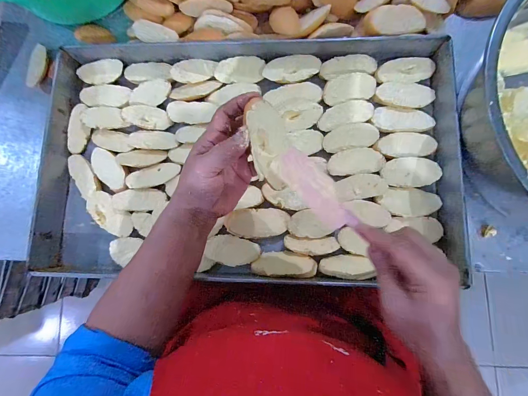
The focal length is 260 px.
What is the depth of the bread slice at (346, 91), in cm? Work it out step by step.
Edge pixels: (323, 93), (376, 83)
True size ≈ 8.5 cm
Size in the image = √((376 - 323)² + (93 - 83)²) = 54 px
Distance = focal length · true size / size in the image = 260 · 8.5 / 54 = 40.9 cm
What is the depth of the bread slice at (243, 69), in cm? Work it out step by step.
Edge pixels: (214, 70), (263, 69)
True size ≈ 8.0 cm
Size in the image = √((263 - 214)² + (70 - 69)²) = 49 px
Distance = focal length · true size / size in the image = 260 · 8.0 / 49 = 42.4 cm
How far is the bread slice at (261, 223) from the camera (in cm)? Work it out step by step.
Edge pixels: (224, 223), (289, 220)
True size ≈ 9.8 cm
Size in the image = √((289 - 224)² + (223 - 220)²) = 65 px
Distance = focal length · true size / size in the image = 260 · 9.8 / 65 = 39.2 cm
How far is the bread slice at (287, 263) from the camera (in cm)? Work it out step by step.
Edge pixels: (251, 263), (317, 265)
True size ≈ 9.5 cm
Size in the image = √((317 - 251)² + (265 - 263)²) = 66 px
Distance = focal length · true size / size in the image = 260 · 9.5 / 66 = 37.4 cm
